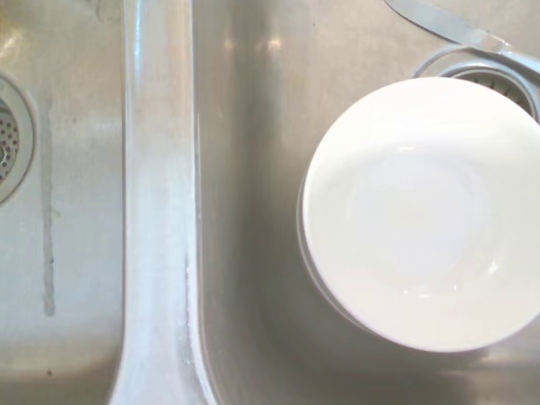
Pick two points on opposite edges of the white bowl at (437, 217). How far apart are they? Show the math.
Physical size ~ 15.7 cm
Opposite edges: (437, 78), (437, 350)
Apparent size = 350 - 78 = 272 px
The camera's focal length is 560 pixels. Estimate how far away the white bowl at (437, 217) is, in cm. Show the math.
Distance = focal length * physical size / apparent size = 560 * 15.7 / 272 = 32.3 cm
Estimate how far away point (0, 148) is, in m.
0.418
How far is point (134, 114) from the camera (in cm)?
22.6
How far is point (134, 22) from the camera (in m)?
0.228
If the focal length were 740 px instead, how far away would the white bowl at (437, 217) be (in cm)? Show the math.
Distance = focal length * physical size / apparent size = 740 * 15.7 / 272 = 42.7 cm
